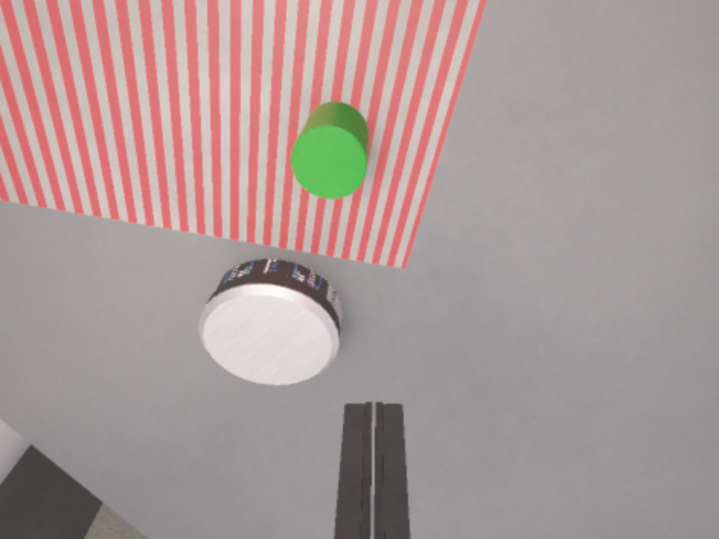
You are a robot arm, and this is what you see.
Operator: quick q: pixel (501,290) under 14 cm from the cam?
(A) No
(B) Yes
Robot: (A)
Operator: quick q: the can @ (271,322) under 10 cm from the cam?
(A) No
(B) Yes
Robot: (A)
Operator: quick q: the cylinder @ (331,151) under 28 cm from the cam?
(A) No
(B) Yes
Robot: (B)
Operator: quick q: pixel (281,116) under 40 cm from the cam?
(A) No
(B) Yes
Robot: (B)
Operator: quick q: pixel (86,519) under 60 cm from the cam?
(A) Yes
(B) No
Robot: (B)
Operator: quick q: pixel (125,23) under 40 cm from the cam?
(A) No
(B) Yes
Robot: (B)
